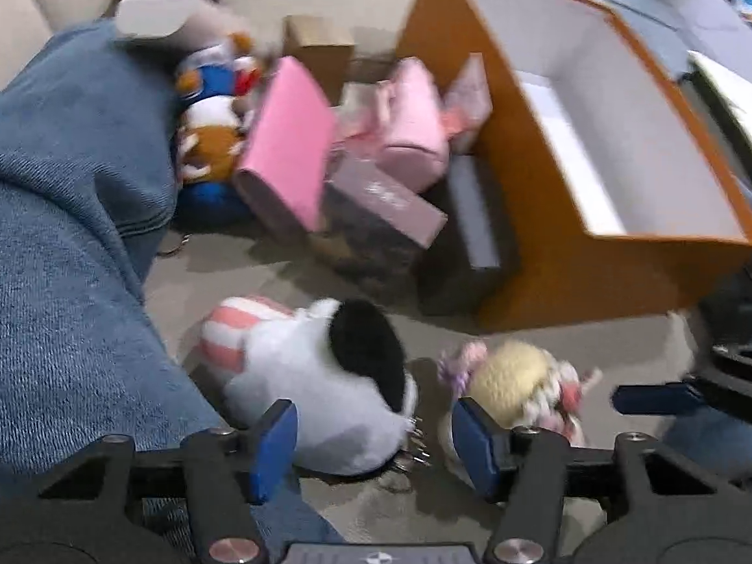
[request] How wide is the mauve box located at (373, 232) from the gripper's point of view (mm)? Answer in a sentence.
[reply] The true width of the mauve box located at (373, 232) is 60 mm.
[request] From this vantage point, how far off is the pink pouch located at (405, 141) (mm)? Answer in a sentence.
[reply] In camera coordinates, the pink pouch located at (405, 141) has a depth of 260 mm.
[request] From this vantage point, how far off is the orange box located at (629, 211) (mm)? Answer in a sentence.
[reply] The distance between the lens and the orange box located at (629, 211) is 423 mm.
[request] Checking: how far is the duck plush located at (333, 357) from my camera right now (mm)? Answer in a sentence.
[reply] Relative to the camera, the duck plush located at (333, 357) sits at a depth of 209 mm.
